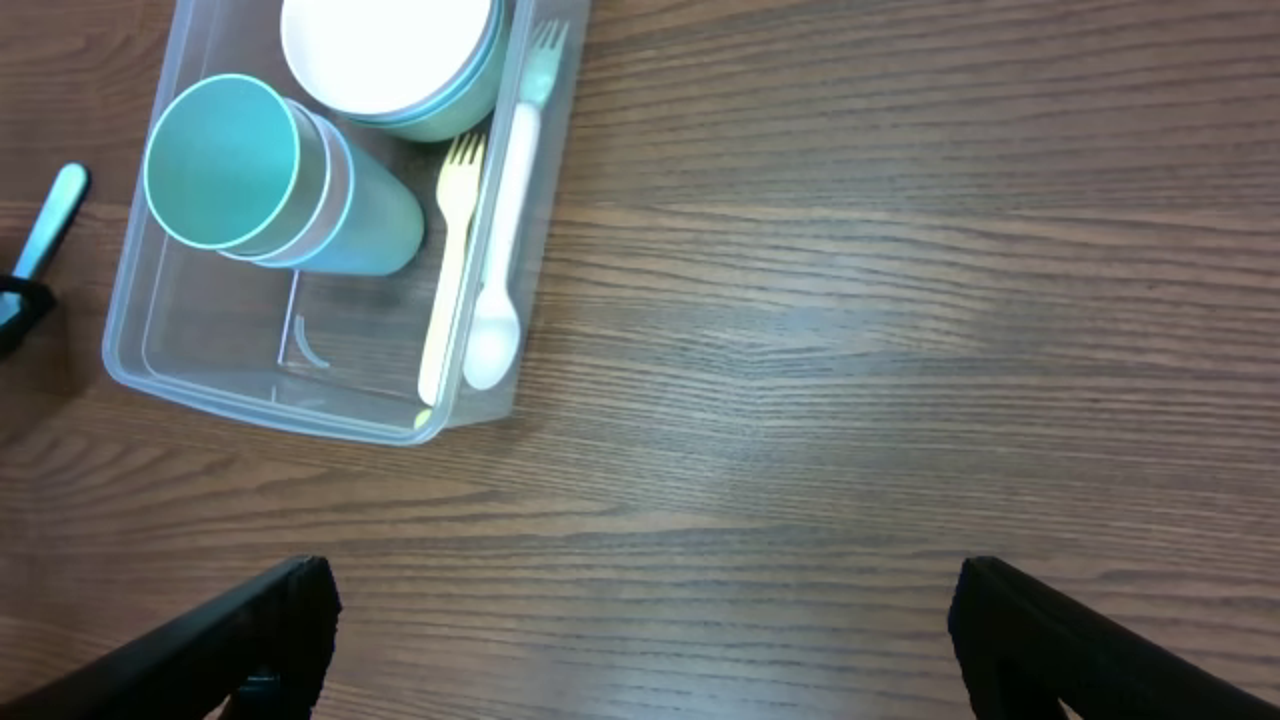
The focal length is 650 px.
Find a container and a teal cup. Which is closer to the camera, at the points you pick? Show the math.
Container: at (283, 349), depth ≈ 39.7 cm
Teal cup: at (233, 163), depth ≈ 30.6 cm
Comparison: 30.6 < 39.7
Closer to the camera: teal cup
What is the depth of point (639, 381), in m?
0.350
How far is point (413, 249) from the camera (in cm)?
37.9
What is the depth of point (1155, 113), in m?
0.307
